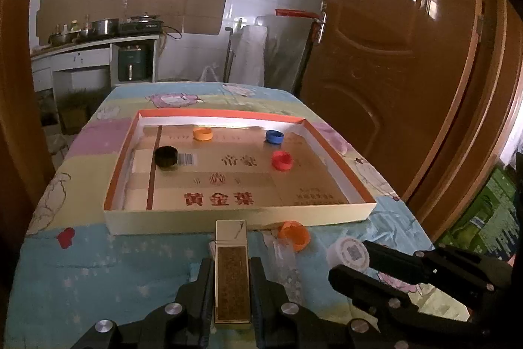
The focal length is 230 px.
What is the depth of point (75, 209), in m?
0.206
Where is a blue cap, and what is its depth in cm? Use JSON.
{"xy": [274, 137], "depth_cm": 35.3}
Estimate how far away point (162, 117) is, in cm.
34.7
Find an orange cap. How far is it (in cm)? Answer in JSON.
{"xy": [202, 133], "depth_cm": 33.6}
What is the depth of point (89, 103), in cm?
146.9
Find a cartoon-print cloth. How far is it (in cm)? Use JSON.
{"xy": [115, 262], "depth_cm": 17.7}
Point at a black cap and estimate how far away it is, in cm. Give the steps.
Position in the image: (165, 157)
Edge pixels: (153, 158), (178, 158)
Apparent size = 178 − 153 = 25 px
True size ≈ 3.0 cm
Distance from the camera = focal length × true size ÷ apparent size = 230 × 3.0 ÷ 25 = 27.6 cm
